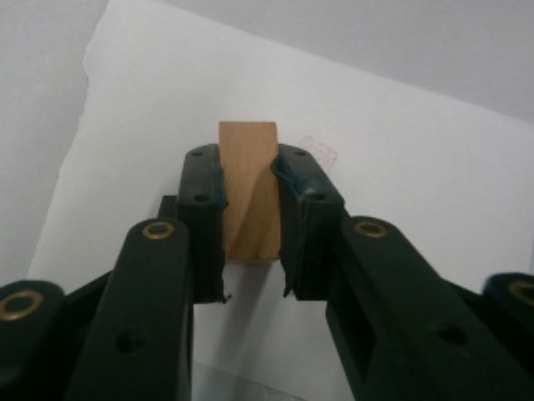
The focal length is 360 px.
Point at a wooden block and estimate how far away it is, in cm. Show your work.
Pixel: (247, 137)
Opposite edges: (248, 122), (251, 260)
Span in pixels = sqrt((251 - 248)^2 + (260 - 122)^2) = 138 px
Actual span ≈ 3.8 cm
Depth = focal length * actual span / span in pixels = 360 * 3.8 / 138 = 9.9 cm
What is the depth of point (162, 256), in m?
0.07
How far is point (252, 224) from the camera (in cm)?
9.8
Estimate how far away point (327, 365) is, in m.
0.10
